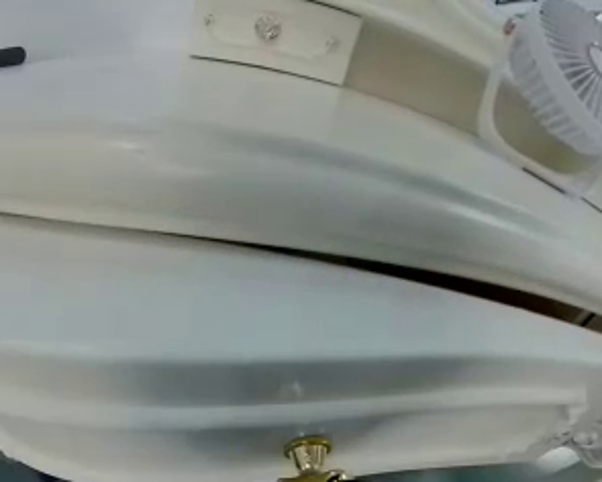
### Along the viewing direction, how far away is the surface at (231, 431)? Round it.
9 centimeters

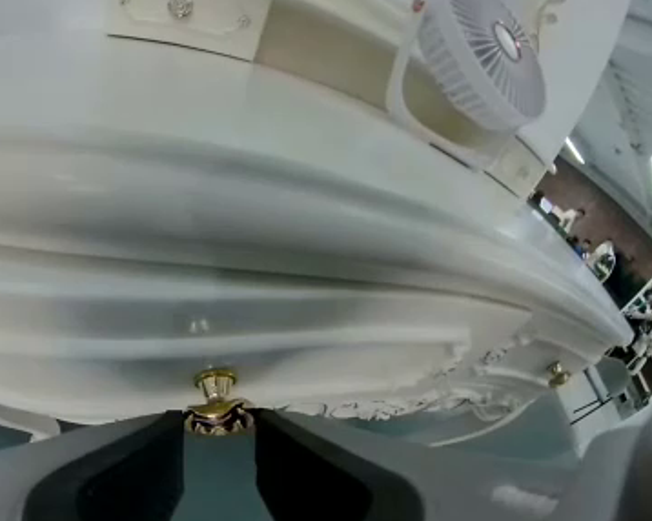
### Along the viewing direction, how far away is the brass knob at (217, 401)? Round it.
10 centimeters

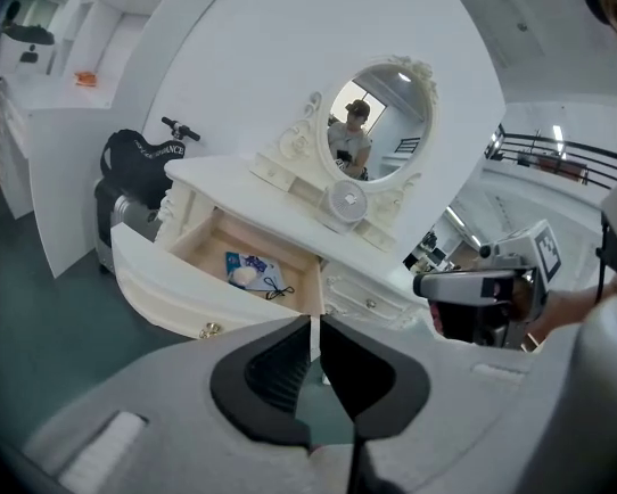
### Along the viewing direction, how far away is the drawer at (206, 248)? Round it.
40 centimeters

